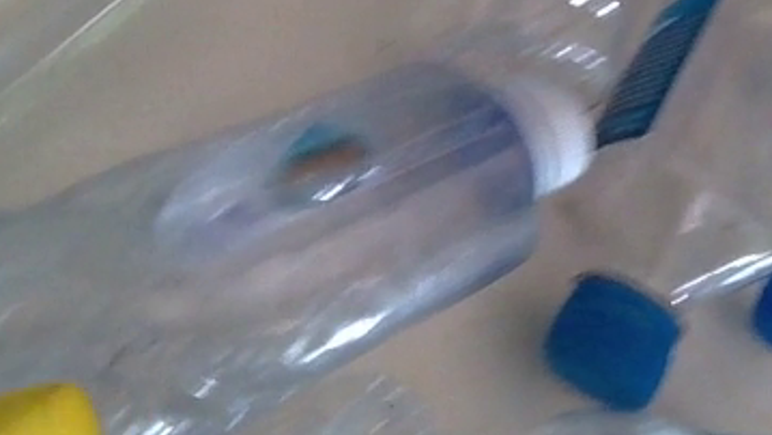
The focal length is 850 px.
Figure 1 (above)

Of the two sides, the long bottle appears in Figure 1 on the left.
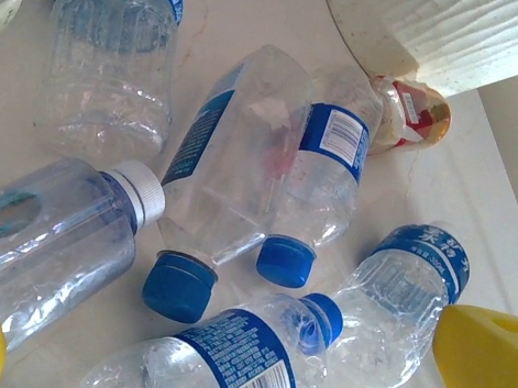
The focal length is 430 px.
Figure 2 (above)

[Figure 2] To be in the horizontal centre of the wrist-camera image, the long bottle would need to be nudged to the right.
